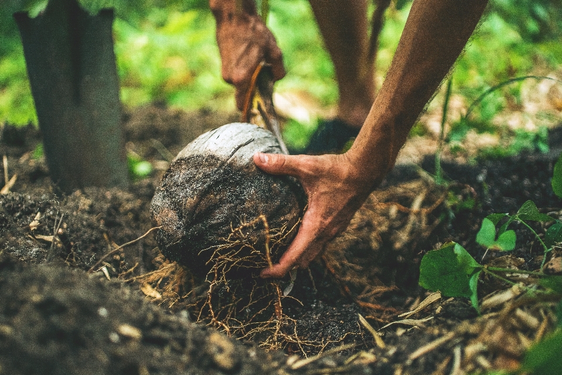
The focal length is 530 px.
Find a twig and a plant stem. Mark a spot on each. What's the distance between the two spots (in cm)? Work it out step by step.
Twig: pixel (120, 247), depth: about 72.6 cm
Plant stem: pixel (442, 134), depth: about 89.7 cm
Gap in the image plane: about 52.5 cm
Depth gap = 89.7 - 72.6 = 17.1 cm
Distance = sqrt(gap in the image plane^2 + depth gap^2) = sqrt(52.5^2 + 17.1^2) = 55.2 cm
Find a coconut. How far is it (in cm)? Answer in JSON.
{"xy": [226, 205], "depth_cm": 68.8}
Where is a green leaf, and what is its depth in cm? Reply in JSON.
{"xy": [451, 272], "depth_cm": 62.4}
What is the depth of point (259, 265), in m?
0.71
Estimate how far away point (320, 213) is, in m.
0.72
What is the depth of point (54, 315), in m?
0.50
